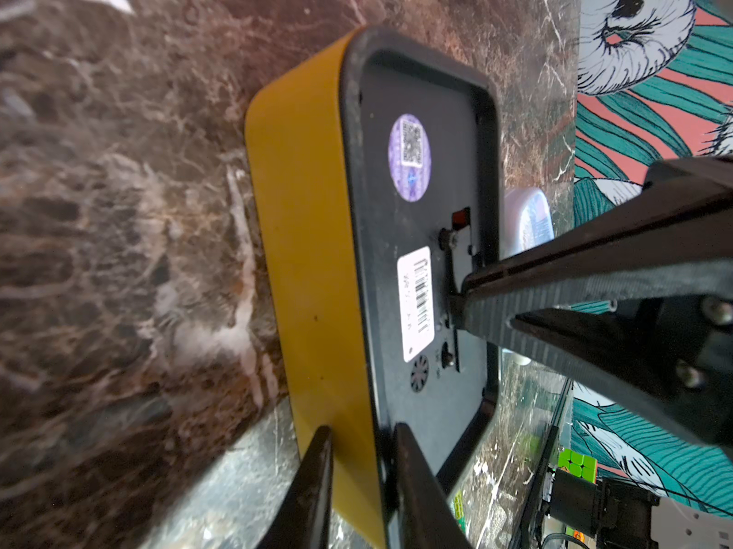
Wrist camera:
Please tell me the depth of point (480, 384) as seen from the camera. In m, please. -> 0.159 meters.
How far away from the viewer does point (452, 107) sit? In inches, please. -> 4.5 inches.
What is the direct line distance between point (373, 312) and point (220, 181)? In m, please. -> 0.054 meters.
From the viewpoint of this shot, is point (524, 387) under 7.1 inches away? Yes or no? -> No.
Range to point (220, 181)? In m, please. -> 0.084 meters.
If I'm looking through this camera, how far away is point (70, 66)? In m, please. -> 0.060 meters.
